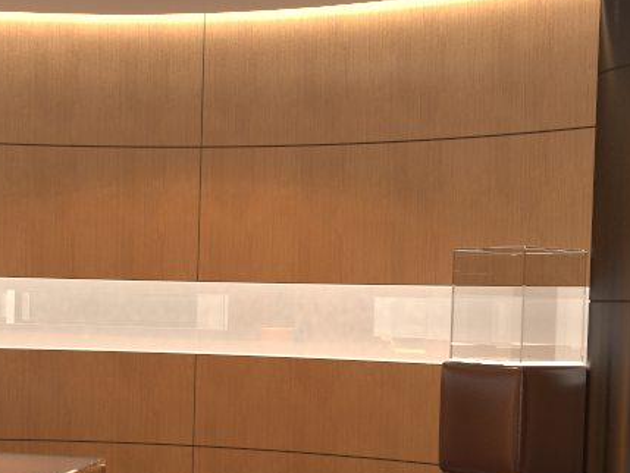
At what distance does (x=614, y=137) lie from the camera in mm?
4891

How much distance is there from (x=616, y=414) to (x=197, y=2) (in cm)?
332

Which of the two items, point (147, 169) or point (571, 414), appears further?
point (147, 169)

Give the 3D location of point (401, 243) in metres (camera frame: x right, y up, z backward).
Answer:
(0.44, -0.04, -6.93)

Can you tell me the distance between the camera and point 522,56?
664 centimetres

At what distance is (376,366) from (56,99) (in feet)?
7.62

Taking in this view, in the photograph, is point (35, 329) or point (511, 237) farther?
point (35, 329)

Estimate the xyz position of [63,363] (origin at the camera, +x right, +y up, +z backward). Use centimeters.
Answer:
(-141, -71, -722)

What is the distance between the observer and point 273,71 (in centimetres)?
723

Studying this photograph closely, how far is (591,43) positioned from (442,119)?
0.83 m

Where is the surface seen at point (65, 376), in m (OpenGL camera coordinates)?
(-1.40, -0.78, -7.21)

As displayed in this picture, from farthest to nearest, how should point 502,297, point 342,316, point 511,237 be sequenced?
point 342,316, point 511,237, point 502,297

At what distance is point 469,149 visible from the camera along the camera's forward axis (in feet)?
22.2

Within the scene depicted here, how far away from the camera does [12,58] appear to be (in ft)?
23.8

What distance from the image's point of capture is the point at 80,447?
7.20 meters

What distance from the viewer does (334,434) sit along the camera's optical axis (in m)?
7.01

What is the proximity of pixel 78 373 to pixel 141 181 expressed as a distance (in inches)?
44.9

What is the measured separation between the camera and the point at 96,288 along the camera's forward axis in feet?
23.8

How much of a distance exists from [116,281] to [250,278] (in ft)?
2.49

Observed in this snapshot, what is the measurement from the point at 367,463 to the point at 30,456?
10.4ft

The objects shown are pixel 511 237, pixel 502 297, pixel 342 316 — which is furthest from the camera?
pixel 342 316

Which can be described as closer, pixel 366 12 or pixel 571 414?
pixel 571 414

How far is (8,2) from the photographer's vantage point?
693cm
